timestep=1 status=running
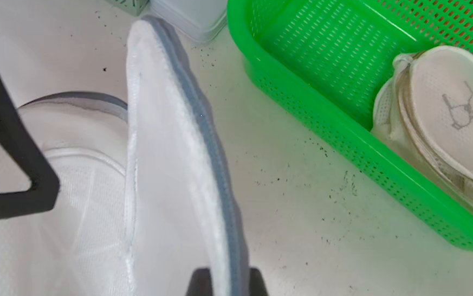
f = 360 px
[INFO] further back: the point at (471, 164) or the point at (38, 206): point at (471, 164)
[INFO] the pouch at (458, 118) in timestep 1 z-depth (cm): 40.7
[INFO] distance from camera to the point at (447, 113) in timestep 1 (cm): 40.6
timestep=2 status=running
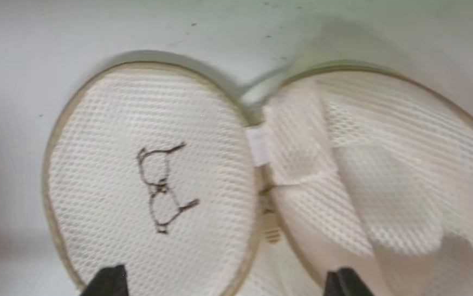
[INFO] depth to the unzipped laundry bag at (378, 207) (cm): 25.4
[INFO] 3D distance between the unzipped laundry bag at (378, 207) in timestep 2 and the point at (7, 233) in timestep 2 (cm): 26.1
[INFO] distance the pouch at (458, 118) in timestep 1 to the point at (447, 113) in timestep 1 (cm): 1.4
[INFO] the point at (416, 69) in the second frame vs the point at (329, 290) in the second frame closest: point at (329, 290) in the second frame
